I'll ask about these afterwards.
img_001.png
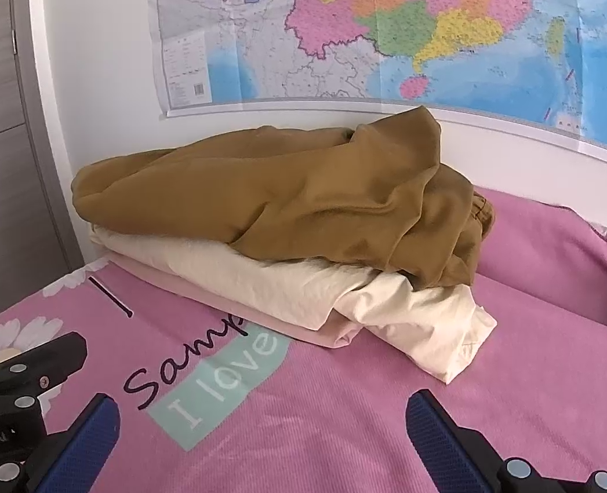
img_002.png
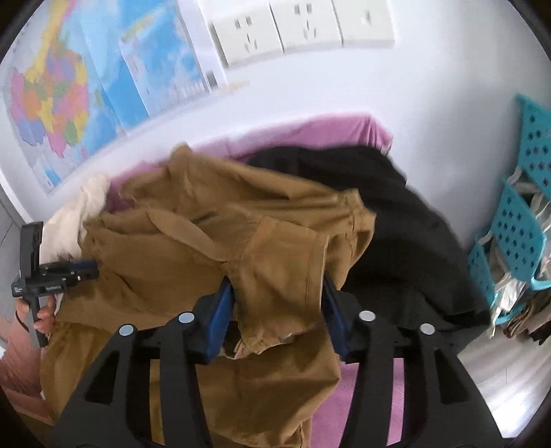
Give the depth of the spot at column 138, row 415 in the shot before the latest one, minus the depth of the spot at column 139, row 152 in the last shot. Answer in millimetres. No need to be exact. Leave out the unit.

-183

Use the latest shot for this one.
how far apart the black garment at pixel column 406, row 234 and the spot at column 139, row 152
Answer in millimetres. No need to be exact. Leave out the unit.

496

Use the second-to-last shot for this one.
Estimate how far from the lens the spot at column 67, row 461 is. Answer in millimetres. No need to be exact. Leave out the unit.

59

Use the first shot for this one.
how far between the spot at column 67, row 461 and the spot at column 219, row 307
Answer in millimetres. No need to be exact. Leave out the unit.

234

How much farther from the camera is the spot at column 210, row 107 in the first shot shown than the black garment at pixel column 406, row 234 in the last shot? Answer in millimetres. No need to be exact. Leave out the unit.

444

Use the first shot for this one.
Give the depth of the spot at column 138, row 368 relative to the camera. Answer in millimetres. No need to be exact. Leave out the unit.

237

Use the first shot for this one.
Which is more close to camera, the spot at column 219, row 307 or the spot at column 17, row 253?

spot at column 219, row 307

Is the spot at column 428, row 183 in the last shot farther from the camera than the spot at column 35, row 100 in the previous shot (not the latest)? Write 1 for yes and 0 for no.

0

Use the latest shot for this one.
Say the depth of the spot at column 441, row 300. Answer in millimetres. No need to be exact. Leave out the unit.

120

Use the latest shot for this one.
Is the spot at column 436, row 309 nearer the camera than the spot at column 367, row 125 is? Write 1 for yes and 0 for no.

1

